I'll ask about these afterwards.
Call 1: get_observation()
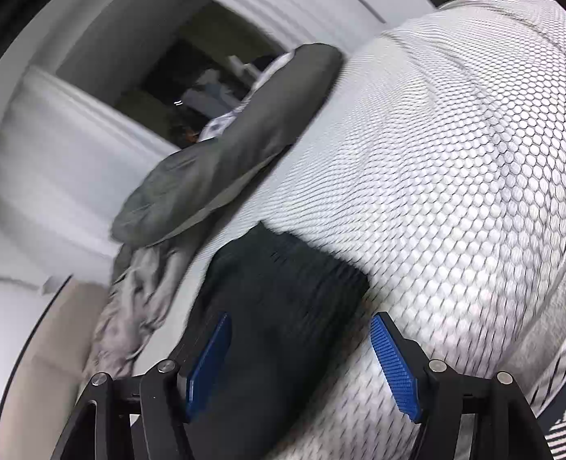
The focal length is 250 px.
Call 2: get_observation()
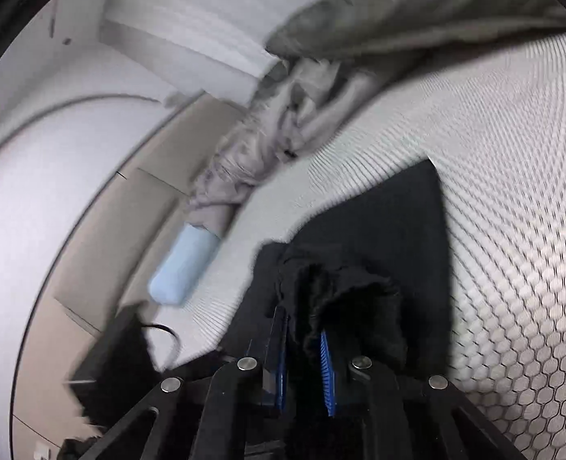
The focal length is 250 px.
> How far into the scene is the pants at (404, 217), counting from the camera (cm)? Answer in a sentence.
The pants at (404, 217) lie at roughly 19.2 centimetres from the camera.
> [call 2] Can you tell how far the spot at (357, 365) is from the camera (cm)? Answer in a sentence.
Measured from the camera, the spot at (357, 365) is 6.8 centimetres away.
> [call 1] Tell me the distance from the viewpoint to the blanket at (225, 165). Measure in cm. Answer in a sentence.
The picture puts the blanket at (225, 165) at a depth of 54.2 centimetres.
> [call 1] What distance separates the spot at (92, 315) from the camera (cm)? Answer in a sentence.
The spot at (92, 315) appears at a camera distance of 141.0 centimetres.
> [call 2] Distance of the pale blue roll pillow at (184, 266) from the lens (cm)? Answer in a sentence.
The camera sees the pale blue roll pillow at (184, 266) at a depth of 92.8 centimetres.
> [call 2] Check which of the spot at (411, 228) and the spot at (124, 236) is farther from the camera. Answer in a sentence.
Comparing how far the spot at (411, 228) and the spot at (124, 236) are from the camera, the farther is the spot at (124, 236).
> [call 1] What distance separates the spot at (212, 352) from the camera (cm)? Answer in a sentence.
The camera sees the spot at (212, 352) at a depth of 8.4 centimetres.
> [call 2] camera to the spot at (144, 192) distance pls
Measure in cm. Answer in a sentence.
Relative to the camera, the spot at (144, 192) sits at a depth of 127.8 centimetres.
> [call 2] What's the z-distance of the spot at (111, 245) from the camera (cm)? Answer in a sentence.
Judging by eye, the spot at (111, 245) is 109.5 centimetres from the camera.
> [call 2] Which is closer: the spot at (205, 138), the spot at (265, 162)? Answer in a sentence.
Out of the spot at (205, 138) and the spot at (265, 162), closest to the camera is the spot at (265, 162).
